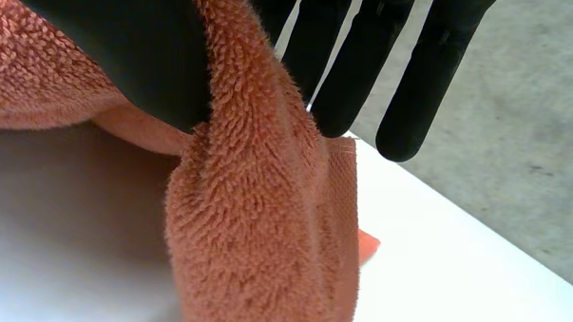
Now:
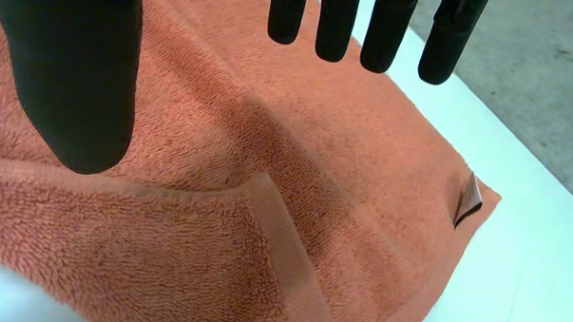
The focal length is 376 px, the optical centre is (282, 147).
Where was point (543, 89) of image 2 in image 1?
[529, 201]
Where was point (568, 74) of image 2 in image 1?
[547, 186]
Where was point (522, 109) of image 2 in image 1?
[515, 221]
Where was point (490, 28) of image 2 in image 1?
[466, 153]
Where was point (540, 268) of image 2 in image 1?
out of view
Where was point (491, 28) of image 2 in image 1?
[466, 152]
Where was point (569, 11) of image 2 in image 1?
[530, 133]
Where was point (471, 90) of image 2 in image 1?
[463, 209]
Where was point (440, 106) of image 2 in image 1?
[449, 241]
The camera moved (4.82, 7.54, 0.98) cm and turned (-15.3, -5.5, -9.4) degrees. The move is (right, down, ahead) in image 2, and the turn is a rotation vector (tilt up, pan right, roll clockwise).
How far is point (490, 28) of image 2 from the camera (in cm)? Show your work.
In image 1: (466, 153)
Lens distortion: small
Corrected for the turn = (466, 153) rotated by (15.3, 5.5, 9.4) degrees = (523, 85)
Shift in y = 85 - 28 = 57 px
Pixels from centre = 85 - 147 = -62 px
Depth = (focal length · move down - pixels from centre · move ahead) / shift = (376 · 7.54 - (-62) · 0.98) / 57 = (2835.04 - (-60.76)) / 57 = 2895.8 / 57 = 50.8 cm
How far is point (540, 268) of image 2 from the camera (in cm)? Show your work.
In image 1: out of view, so can't triangulate
Estimated depth ≈ 33.6 cm
